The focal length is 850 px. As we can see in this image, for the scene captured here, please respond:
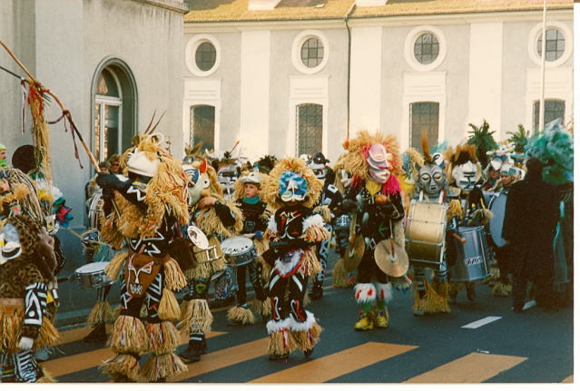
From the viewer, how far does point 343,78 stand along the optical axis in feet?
93.7

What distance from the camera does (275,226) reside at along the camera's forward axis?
814cm

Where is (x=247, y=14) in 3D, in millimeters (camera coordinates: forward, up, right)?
(28906, 6152, -1446)

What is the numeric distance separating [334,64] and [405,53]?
2.40 metres

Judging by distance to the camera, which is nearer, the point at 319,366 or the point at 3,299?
the point at 3,299

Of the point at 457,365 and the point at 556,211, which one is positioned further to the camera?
the point at 556,211

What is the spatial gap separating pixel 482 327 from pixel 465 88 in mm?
19009

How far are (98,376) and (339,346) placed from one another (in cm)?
253

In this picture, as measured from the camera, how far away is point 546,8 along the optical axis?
25.1 meters

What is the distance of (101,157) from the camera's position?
15.3 metres

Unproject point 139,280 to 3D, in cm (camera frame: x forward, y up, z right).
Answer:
(671, -67, -119)

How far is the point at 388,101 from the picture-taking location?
28.1 m

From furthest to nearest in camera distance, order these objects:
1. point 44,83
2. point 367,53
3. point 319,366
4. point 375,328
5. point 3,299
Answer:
point 367,53, point 44,83, point 375,328, point 319,366, point 3,299

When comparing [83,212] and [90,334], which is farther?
[83,212]

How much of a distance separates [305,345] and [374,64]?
2135cm

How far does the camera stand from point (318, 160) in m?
13.7

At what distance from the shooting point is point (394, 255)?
30.8 ft

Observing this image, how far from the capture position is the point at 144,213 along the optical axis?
6.74 m

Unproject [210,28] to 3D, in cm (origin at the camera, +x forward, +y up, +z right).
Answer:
(2938, 575, -275)

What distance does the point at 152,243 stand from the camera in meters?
6.80

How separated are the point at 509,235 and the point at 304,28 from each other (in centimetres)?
1949

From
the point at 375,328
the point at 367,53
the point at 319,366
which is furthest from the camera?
the point at 367,53

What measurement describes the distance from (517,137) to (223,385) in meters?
13.1
